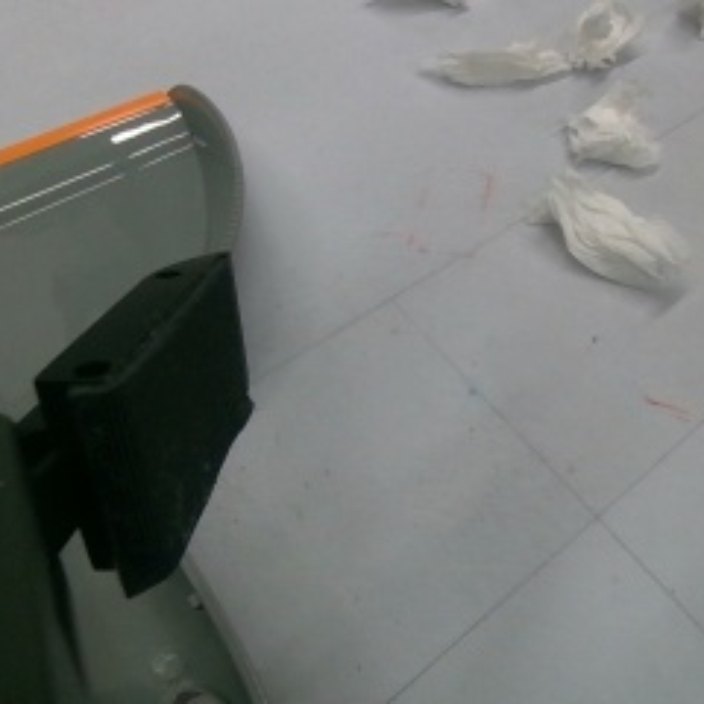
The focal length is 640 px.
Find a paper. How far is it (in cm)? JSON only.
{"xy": [611, 136], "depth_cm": 24.7}
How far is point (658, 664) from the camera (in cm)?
15.1
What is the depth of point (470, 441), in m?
0.181
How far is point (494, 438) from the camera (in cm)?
18.2
